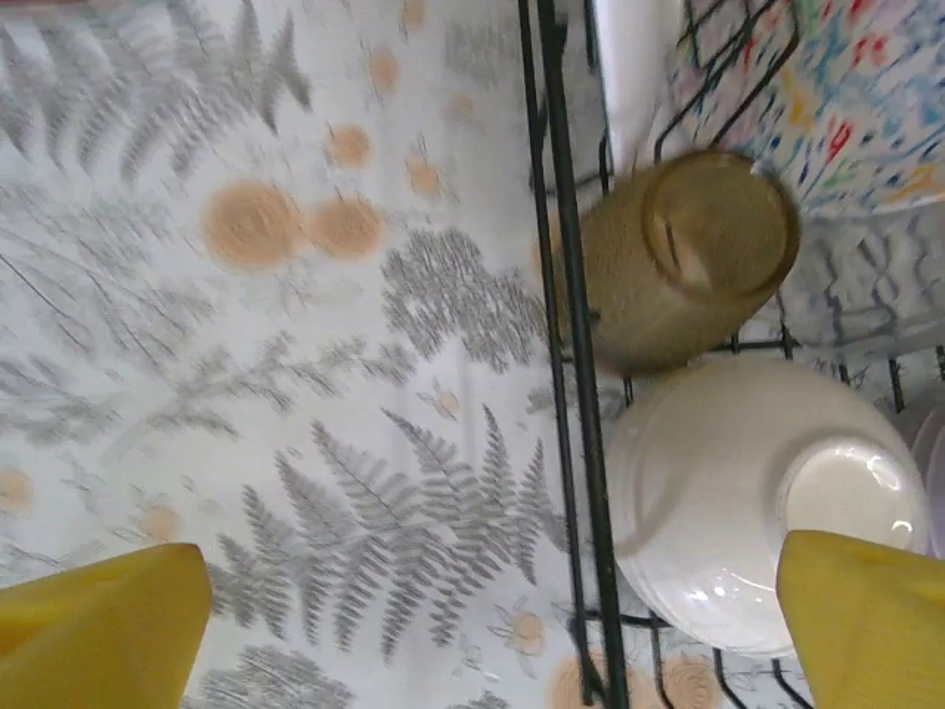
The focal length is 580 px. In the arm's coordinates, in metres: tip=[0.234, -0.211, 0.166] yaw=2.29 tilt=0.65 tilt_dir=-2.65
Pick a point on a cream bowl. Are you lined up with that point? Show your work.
Cream bowl: at (740, 451)
Spot straight below the gripper: (426, 503)
Gap right in the picture ≈ 0.094 m
Gap up in the picture ≈ 0.018 m
Picture right, in the arm's axes = (cos(yaw), sin(yaw)) = (cos(2.29), sin(2.29)) = (-0.659, 0.752)
Picture up, in the arm's axes = (-sin(yaw), cos(yaw)) = (-0.752, -0.659)
Move = gap right * picture right + gap up * picture up = 0.094 * (-0.659, 0.752) + 0.018 * (-0.752, -0.659) = (-0.075, 0.059) m
Target = tip + move = (0.234, -0.211) + (-0.075, 0.059) = (0.159, -0.152) m
Length of the move = sqrt((-0.075)^2 + 0.059^2) = 0.095 m
Lined up (within 0.02 m)? 0.095 >= 0.02, so no
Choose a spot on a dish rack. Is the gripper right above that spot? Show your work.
Dish rack: at (550, 107)
Spot straight below the gripper: (426, 503)
Gap right in the picture ≈ 0.025 m
Gap up in the picture ≈ 0.111 m
Picture right, in the arm's axes = (cos(yaw), sin(yaw)) = (cos(2.29), sin(2.29)) = (-0.659, 0.752)
Picture up, in the arm's axes = (-sin(yaw), cos(yaw)) = (-0.752, -0.659)
Move = gap right * picture right + gap up * picture up = 0.025 * (-0.659, 0.752) + 0.111 * (-0.752, -0.659) = (-0.100, -0.054) m
Target = tip + move = (0.234, -0.211) + (-0.100, -0.054) = (0.134, -0.265) m
Length of the move = sqrt((-0.100)^2 + (-0.054)^2) = 0.114 m
Lined up (within 0.02 m)? 0.114 >= 0.02, so no
